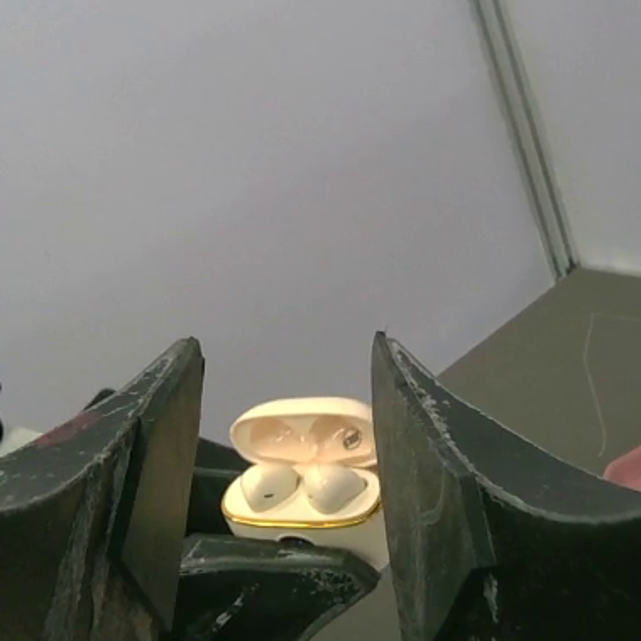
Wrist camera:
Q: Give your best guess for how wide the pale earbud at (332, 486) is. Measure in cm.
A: 1.5 centimeters
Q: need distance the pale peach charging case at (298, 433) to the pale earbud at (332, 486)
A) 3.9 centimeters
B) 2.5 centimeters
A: B
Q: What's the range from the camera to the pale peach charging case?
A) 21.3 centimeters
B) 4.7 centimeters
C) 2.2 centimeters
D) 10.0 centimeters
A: A
